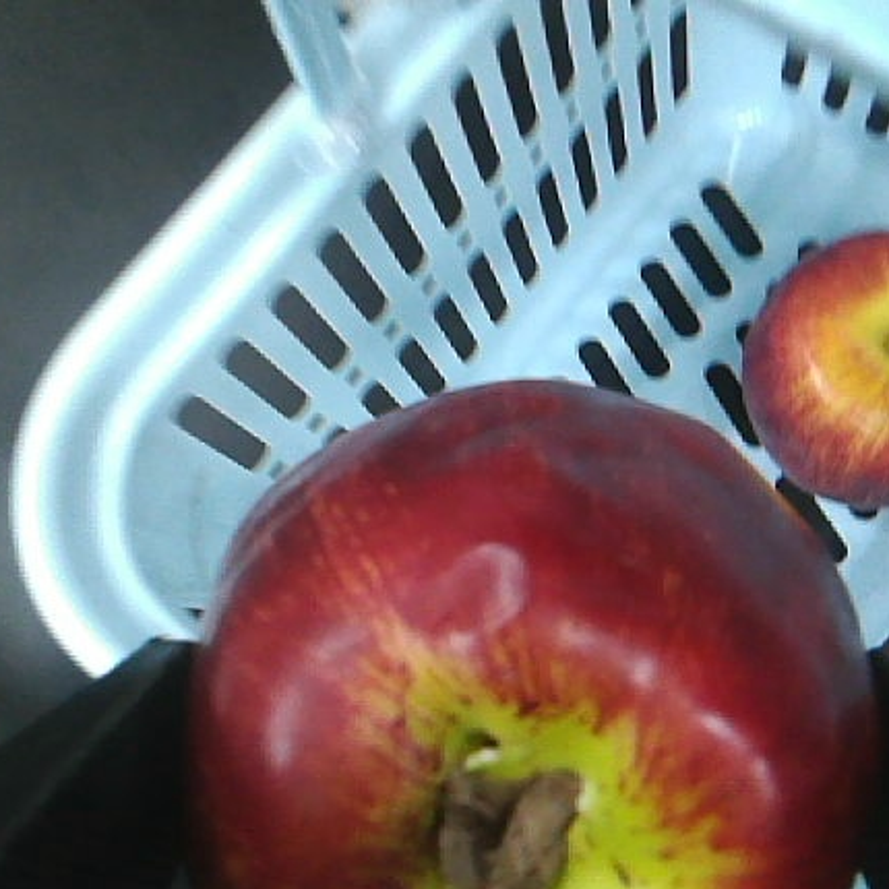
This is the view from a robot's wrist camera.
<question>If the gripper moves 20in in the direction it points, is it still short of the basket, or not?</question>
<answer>No.</answer>
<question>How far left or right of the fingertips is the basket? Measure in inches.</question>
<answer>right: 0.3</answer>
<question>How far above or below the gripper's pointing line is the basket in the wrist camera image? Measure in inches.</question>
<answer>up: 1.5</answer>
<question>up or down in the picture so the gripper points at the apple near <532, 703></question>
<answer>up</answer>
